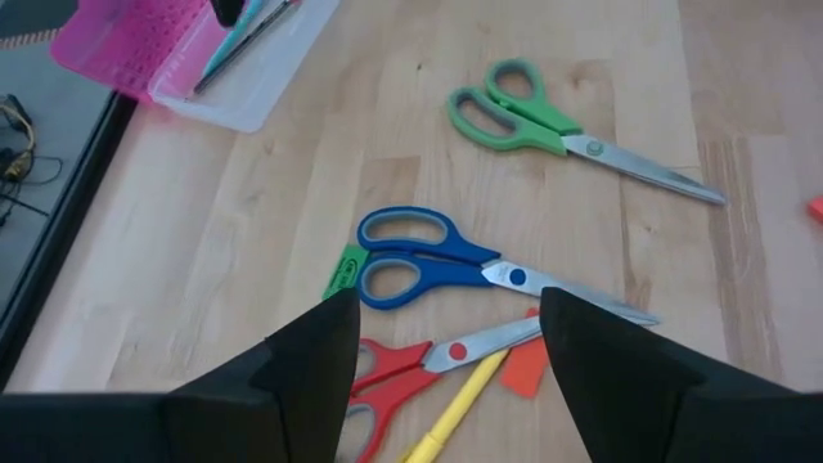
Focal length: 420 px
- what in-plane offset gets the end effector aligned with the red scissors at [412, 367] in the wrist cam view
Use mm. Roughly is fine.
- Left by 12 mm, then down by 108 mm
- State the lateral offset of the small green eraser at [341, 273] with respect to the gripper tips. Use mm. Roughly is fine.
- Left by 63 mm
- Which vertical way does the arm shift, in its camera's picture, to aim straight at the yellow pen at [450, 418]?
- Down
- How far does the hand have to reach forward to get level with the yellow pen at [450, 418] in mm? Roughly is fine.
- 90 mm
- gap between jaw tips and the blue scissors at [418, 259] in mm? Roughly is fine.
- 169 mm
- How much does the wrist need to advance for the fingertips to be even with the small green eraser at [341, 273] in mm? Roughly is fine.
- 172 mm
